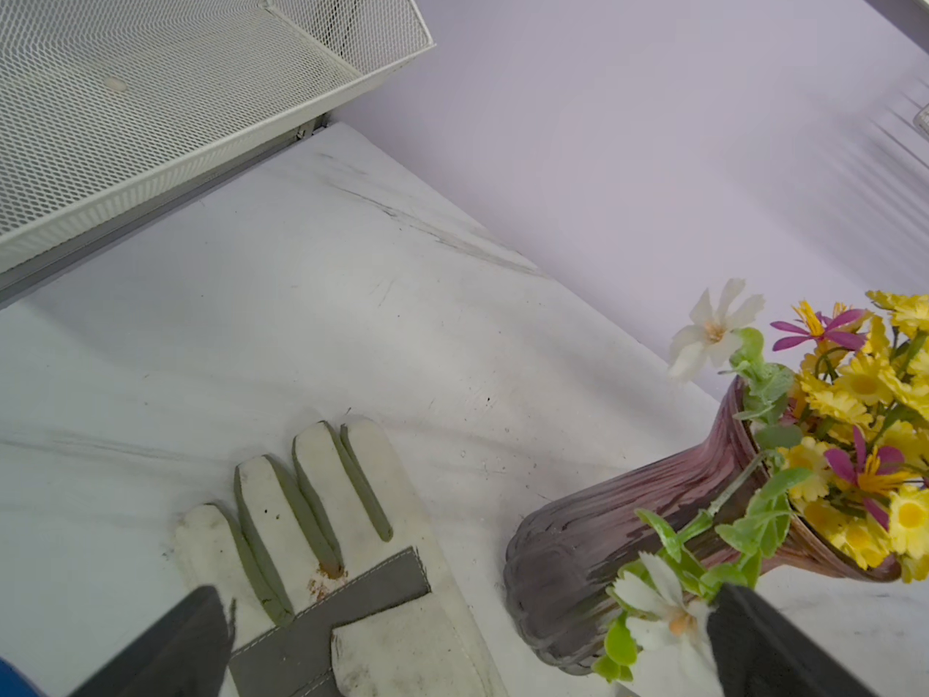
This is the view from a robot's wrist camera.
How far off is the glove at x=364, y=509 from the hand's fingertips in inches? Leave out the unit. -> 10.1
